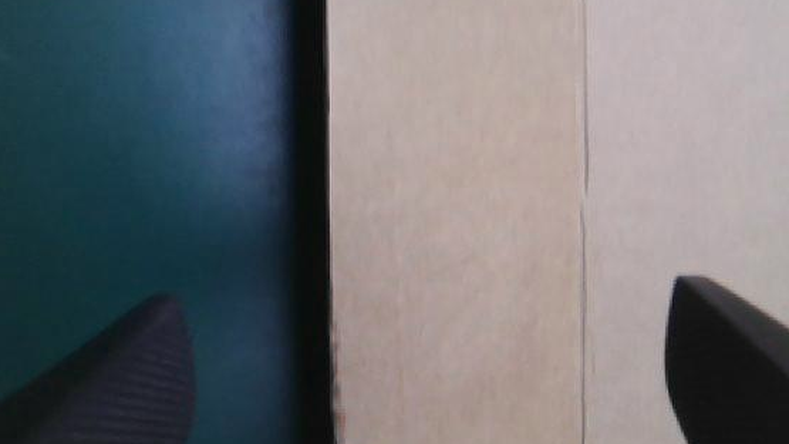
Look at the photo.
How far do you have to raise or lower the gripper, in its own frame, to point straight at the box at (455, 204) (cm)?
down 2.3

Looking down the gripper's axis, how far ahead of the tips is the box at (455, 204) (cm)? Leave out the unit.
10.4

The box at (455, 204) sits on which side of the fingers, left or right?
right

